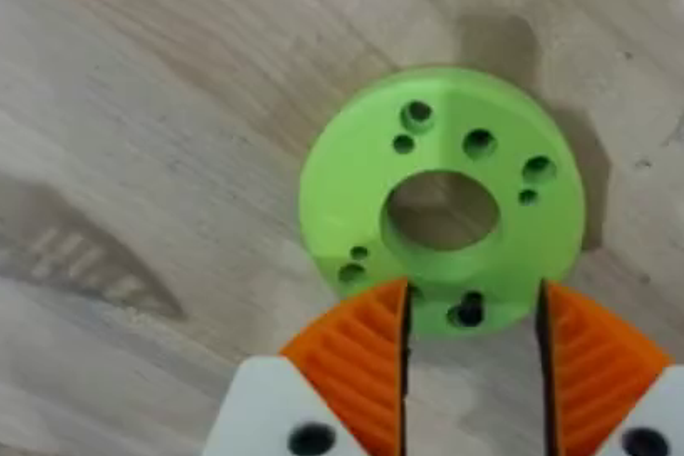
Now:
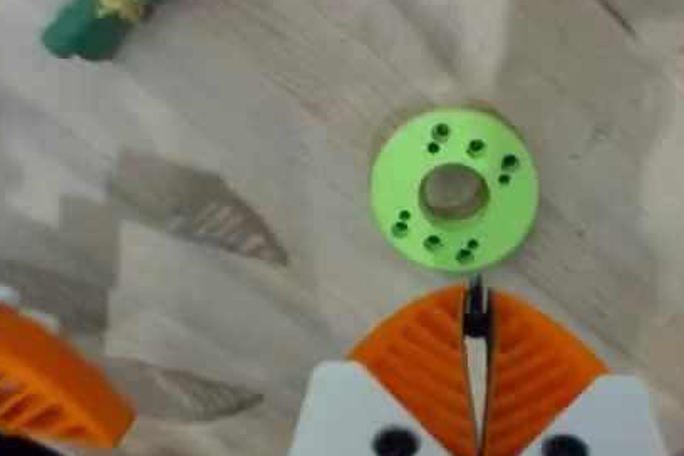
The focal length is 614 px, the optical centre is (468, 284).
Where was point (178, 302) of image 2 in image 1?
[28, 367]
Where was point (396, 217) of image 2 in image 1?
[346, 255]
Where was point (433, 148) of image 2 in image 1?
[403, 143]
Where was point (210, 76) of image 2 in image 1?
[4, 17]
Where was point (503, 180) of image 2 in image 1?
[526, 197]
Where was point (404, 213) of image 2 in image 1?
[359, 250]
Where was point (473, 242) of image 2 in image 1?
[472, 295]
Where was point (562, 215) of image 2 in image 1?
[616, 252]
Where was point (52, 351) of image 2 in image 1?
out of view
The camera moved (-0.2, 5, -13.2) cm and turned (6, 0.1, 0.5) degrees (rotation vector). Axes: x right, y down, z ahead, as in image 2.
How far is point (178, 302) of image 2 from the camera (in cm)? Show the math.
Match in image 1: (28, 367)
Lens distortion: small
Corrected for the turn = (28, 367) rotated by (-6, -0.1, -0.5) degrees = (18, 438)
Disparity in x = 18 − 178 = -160 px
Pixels from centre = 18 − 468 = -450 px
Depth = (focal length × move right − pixels from centre × move ahead) ÷ disparity = (614 × (-0.2) − (-450) × (-13.2)) ÷ (-160) = (-122.8 − 5940) ÷ (-160) = -6062.8 ÷ (-160) = 37.9 cm
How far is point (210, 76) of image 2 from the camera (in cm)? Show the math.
Match in image 1: (4, 17)
Lens distortion: small
Corrected for the turn = (4, 17) rotated by (-6, -0.1, -0.5) degrees = (18, 94)
Disparity in x = 18 − 210 = -192 px
Pixels from centre = 18 − 468 = -450 px
Depth = (focal length × move right − pixels from centre × move ahead) ÷ disparity = (614 × (-0.2) − (-450) × (-13.2)) ÷ (-192) = (-122.8 − 5940) ÷ (-192) = -6062.8 ÷ (-192) = 31.6 cm
